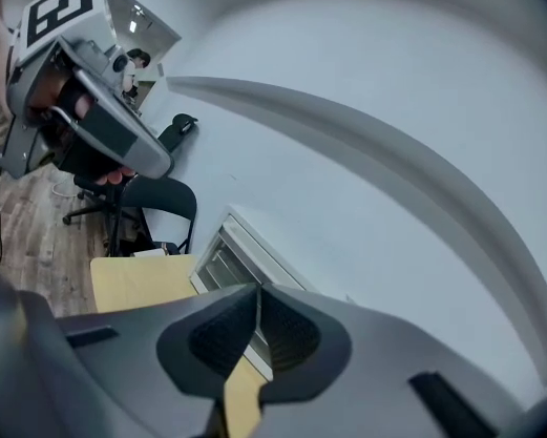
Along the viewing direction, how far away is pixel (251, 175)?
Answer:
81.0 cm.
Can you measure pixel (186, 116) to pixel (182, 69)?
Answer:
101.1 cm.
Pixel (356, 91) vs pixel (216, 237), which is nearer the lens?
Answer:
Pixel (216, 237).
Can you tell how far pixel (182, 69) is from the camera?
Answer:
121.5 cm.
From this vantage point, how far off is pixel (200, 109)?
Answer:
111.4 cm.
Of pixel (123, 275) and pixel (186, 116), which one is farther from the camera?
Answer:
Pixel (186, 116).
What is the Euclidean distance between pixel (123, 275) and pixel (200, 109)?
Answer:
140.4 cm.
